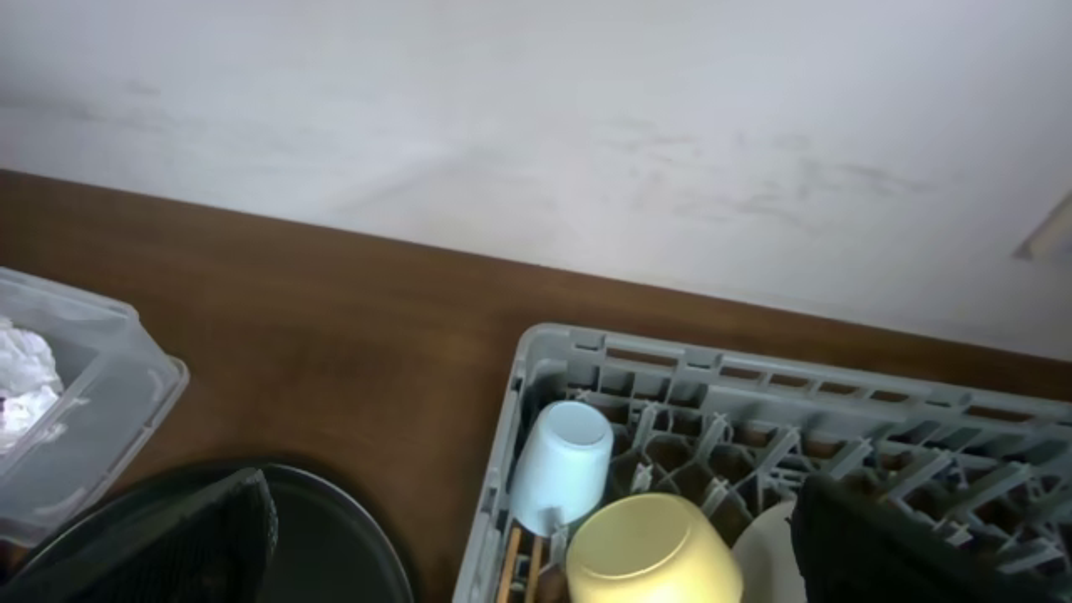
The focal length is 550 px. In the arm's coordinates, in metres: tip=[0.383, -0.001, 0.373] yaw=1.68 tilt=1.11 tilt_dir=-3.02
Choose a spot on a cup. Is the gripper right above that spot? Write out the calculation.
Cup: pixel (563, 461)
Spot straight below the gripper: below the picture
Error right in the picture ≈ 0.018 m
Error up in the picture ≈ 0.121 m
Picture right, in the arm's axes = (cos(yaw), sin(yaw)) = (cos(1.68), sin(1.68)) = (-0.109, 0.994)
Picture up, in the arm's axes = (-sin(yaw), cos(yaw)) = (-0.994, -0.109)
Move = error right × picture right + error up × picture up = 0.018 × (-0.109, 0.994) + 0.121 × (-0.994, -0.109) = (-0.122, 0.005) m
New position = tip + move = (0.383, -0.001) + (-0.122, 0.005) = (0.261, 0.004) m
Distance to move = √((-0.122)² + 0.005²) = 0.122 m
Lined up (within 0.02 m)? 0.122 ≥ 0.02, so no
